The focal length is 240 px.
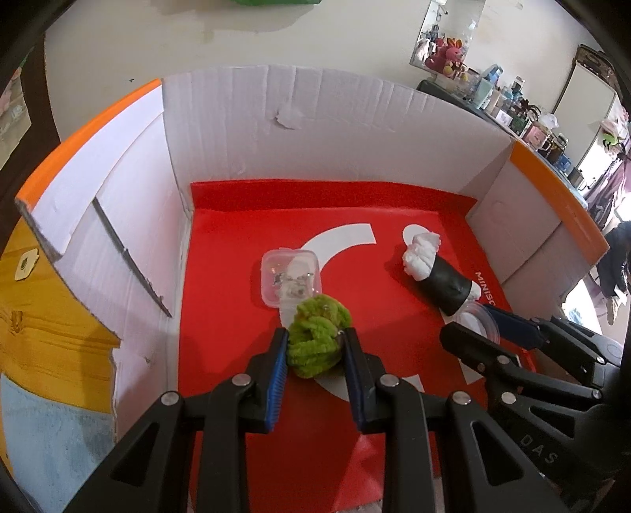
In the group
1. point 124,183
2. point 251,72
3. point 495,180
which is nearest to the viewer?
point 124,183

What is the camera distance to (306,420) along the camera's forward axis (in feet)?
0.346

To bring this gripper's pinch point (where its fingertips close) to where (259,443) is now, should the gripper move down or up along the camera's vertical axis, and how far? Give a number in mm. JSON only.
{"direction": "down", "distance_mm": 49}

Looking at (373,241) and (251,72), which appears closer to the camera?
(251,72)

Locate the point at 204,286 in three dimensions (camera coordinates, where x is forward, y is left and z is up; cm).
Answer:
(13.8, 6.8, -0.8)

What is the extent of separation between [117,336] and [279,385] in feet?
0.226

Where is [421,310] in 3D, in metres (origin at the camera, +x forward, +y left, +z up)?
(0.152, -0.071, -0.025)

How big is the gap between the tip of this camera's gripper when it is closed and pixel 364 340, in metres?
0.029

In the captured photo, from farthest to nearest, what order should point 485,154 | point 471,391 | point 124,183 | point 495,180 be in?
1. point 495,180
2. point 485,154
3. point 471,391
4. point 124,183

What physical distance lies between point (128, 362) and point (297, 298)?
93 millimetres

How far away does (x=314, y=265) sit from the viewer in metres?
0.143

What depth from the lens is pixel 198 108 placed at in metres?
0.104

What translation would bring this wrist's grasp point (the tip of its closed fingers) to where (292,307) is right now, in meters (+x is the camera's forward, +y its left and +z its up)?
(0.003, 0.013, 0.016)

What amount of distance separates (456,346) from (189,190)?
0.664ft

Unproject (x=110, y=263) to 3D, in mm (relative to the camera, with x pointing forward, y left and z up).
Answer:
(68, 79, 4)

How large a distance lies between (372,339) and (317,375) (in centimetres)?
3.9

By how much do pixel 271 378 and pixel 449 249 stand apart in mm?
179

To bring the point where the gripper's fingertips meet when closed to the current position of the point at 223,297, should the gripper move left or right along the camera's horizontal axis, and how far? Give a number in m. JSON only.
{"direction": "left", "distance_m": 0.054}

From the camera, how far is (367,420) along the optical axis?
6.5 cm

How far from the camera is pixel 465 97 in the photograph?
702 millimetres

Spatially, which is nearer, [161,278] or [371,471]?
[371,471]

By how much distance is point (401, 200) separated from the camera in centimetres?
19.3

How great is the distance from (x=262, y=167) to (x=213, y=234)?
0.189 ft

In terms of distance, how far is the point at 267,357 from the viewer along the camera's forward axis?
0.093 metres

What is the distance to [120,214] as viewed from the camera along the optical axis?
0.072 meters

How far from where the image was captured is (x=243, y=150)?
0.449 ft

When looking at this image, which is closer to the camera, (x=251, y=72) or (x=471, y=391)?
(x=251, y=72)
